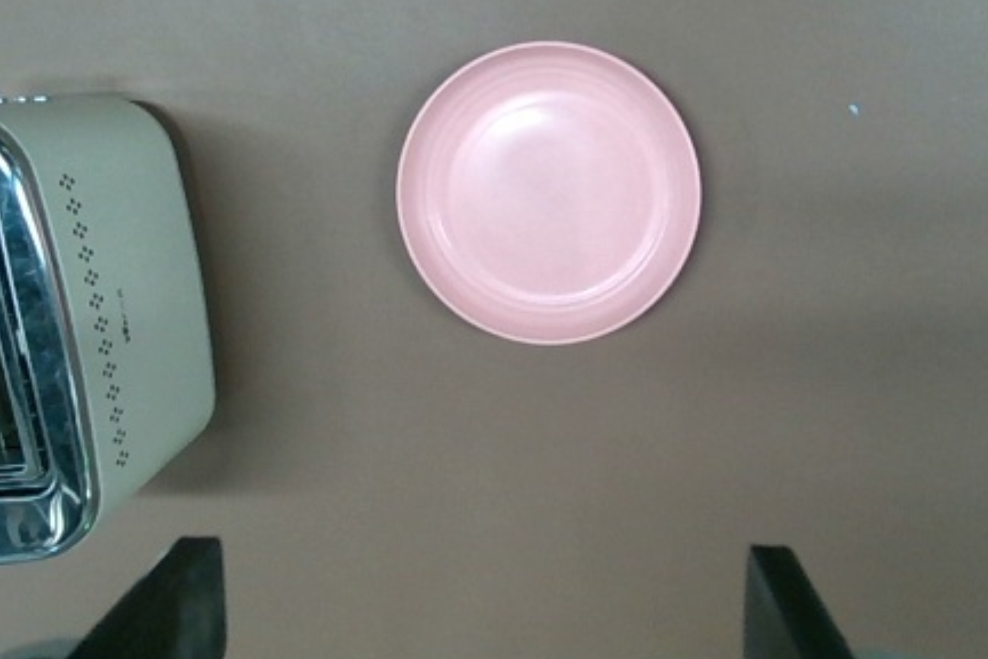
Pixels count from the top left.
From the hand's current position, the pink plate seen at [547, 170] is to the right.
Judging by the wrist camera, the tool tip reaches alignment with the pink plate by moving up.
